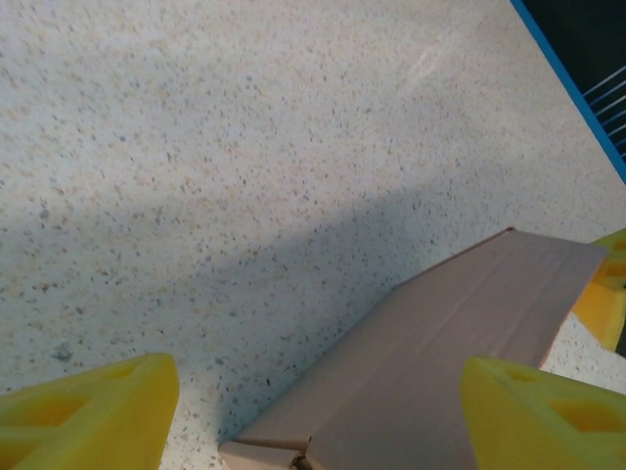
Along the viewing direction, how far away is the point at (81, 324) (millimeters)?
183

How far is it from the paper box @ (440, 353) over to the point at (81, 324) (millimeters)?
164

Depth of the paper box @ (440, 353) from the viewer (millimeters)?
138

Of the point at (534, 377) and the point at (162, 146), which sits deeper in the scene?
point at (162, 146)

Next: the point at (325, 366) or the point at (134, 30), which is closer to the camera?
point at (325, 366)

